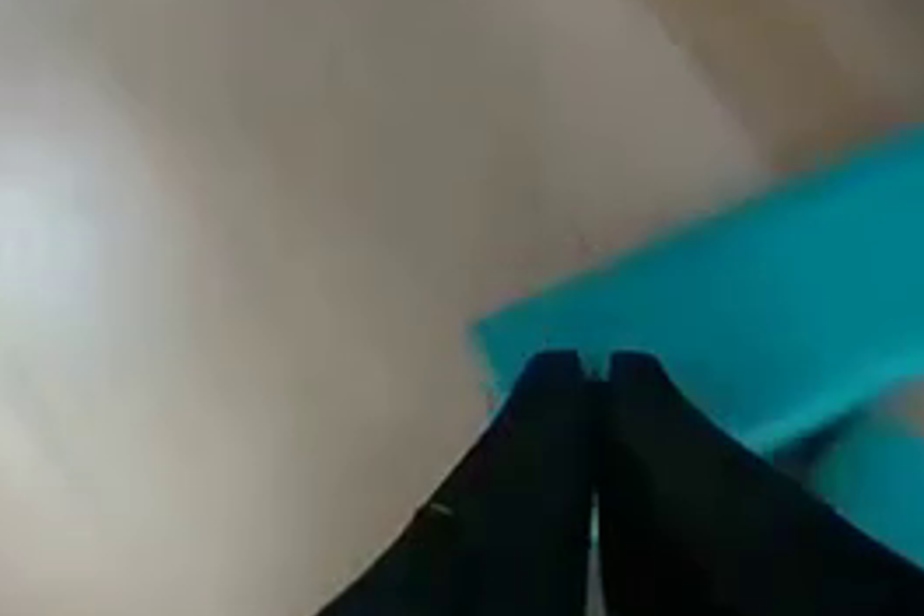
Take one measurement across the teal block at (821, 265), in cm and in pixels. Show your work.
True size ≈ 2.6 cm
Endpoints: (785, 183), (879, 394)
Size in the image = √((879 - 785)² + (394 - 183)²) = 231 px
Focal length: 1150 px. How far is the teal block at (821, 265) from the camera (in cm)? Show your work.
Depth = focal length × true size / size in the image = 1150 × 2.6 / 231 = 12.9 cm
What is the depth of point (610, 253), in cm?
13.5
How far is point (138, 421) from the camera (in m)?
0.126
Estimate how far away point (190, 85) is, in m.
0.138
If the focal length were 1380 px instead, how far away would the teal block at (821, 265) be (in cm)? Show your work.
Depth = focal length × true size / size in the image = 1380 × 2.6 / 231 = 15.5 cm
